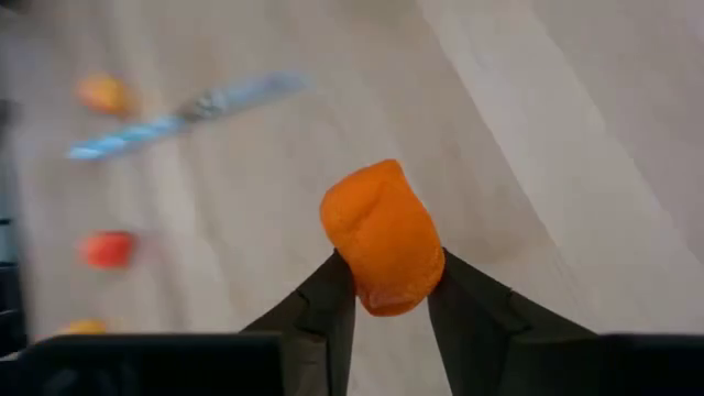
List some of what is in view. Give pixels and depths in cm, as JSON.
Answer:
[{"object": "small orange fruit", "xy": [383, 235], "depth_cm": 8.5}]

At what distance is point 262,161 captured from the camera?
0.789 ft

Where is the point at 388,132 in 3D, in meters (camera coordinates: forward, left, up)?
(0.208, -0.020, 0.039)

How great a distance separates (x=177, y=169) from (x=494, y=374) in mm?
269

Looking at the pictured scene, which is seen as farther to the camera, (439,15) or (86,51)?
(86,51)

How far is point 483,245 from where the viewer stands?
0.181 meters

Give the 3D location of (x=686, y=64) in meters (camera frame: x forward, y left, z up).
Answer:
(0.156, -0.148, 0.060)

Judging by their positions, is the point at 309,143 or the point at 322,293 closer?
the point at 322,293

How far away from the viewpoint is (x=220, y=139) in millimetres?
257

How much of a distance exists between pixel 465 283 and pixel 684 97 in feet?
0.518

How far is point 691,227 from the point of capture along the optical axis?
0.490ft

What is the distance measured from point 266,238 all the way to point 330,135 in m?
0.079

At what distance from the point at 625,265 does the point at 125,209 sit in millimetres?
337

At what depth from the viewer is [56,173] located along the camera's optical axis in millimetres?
333

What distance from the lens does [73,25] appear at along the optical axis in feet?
1.146

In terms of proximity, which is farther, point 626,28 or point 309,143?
point 309,143

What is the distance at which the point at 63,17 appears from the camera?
0.358m

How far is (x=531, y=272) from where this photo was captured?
17.1 centimetres
